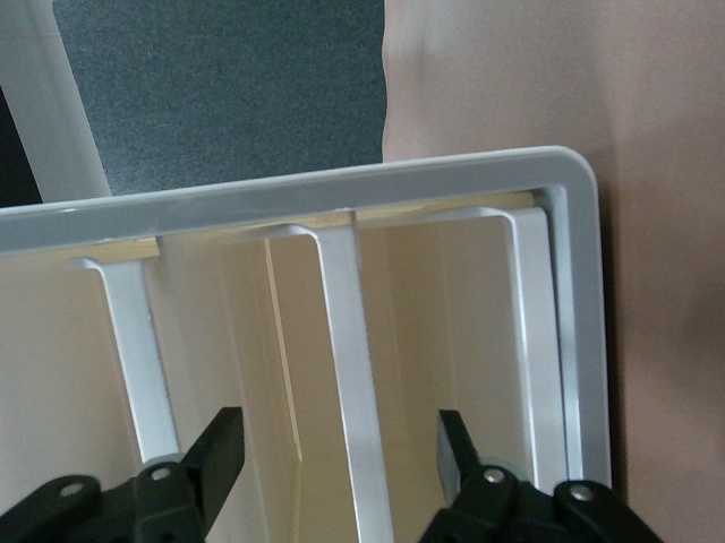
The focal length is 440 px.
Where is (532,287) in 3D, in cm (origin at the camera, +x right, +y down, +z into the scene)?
(5.8, 0.4, 15.3)

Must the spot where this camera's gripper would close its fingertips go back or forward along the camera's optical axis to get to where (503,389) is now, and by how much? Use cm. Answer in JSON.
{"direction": "forward", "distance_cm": 3.6}

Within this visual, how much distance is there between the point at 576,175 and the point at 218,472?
14.5 centimetres

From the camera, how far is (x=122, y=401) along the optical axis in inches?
9.53

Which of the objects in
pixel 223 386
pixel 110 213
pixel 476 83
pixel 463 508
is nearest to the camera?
pixel 463 508

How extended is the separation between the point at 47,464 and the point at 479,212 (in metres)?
0.20

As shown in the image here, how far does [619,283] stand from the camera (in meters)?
0.15

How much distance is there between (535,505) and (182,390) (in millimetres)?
113

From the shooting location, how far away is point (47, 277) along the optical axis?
0.19 metres

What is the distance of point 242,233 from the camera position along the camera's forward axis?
5.31 inches

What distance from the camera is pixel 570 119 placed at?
16.2 cm

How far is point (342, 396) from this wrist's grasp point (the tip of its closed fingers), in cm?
2.9

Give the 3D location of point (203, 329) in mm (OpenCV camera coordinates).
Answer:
(-65, 21, 175)

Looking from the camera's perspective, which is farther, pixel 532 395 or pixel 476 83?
pixel 476 83

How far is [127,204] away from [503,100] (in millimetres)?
175

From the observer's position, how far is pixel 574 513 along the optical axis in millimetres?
96

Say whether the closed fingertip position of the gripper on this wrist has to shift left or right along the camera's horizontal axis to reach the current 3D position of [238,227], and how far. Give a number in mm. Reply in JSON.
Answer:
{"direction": "left", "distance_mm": 28}

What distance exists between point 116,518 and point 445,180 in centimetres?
12.4

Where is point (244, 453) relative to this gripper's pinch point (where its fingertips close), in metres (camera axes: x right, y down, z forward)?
(-0.034, 0.002, -0.007)

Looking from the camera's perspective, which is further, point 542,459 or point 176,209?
point 542,459

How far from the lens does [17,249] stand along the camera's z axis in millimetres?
128

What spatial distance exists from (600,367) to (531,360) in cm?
2.3

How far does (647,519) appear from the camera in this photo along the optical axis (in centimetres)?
14.7

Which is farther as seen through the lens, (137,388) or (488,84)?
(488,84)

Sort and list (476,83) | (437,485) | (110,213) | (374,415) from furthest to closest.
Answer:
1. (437,485)
2. (476,83)
3. (374,415)
4. (110,213)

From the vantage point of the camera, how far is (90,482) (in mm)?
105

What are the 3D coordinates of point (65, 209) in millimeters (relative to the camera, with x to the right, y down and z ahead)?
(-87, -19, 125)
